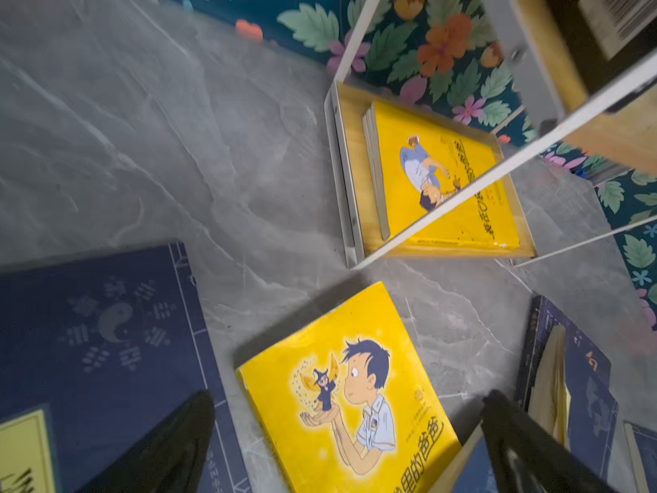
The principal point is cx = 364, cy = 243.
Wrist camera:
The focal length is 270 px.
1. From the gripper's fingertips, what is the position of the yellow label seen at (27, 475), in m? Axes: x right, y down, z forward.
(-0.164, 0.057, 0.046)
